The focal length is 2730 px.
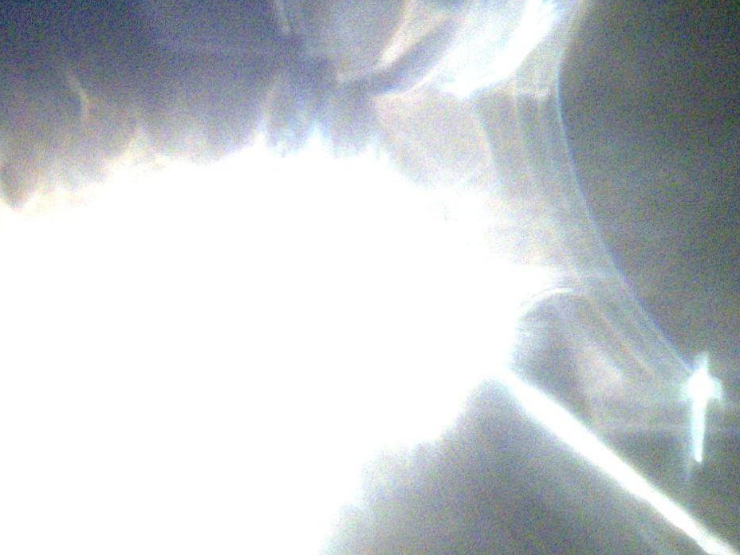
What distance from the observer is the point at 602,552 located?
1592cm

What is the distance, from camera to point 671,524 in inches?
707

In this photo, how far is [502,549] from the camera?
53.1ft

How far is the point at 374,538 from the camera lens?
649 inches

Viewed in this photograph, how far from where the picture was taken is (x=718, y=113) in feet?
191

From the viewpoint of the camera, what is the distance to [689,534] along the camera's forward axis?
1751 cm
